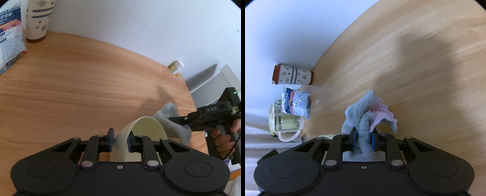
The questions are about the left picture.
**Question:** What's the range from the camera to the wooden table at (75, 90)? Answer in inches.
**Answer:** approximately 8.0 inches

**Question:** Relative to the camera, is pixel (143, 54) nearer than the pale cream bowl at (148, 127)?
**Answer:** nope

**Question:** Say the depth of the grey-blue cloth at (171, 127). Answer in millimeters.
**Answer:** approximately 192 millimeters

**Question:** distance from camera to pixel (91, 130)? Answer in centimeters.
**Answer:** approximately 18.3 centimeters

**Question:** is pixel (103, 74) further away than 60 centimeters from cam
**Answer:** nope

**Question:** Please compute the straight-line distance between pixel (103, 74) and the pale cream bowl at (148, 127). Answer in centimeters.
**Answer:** approximately 16.6 centimeters

